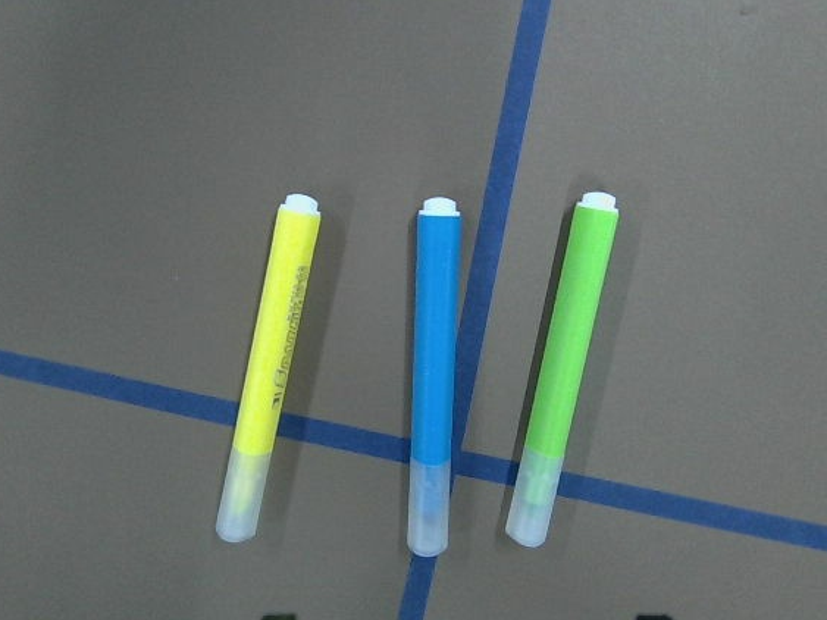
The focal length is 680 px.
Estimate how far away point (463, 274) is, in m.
0.259
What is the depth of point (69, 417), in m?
0.269
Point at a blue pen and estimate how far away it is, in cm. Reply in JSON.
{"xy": [438, 221], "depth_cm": 24.2}
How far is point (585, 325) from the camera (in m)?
0.246
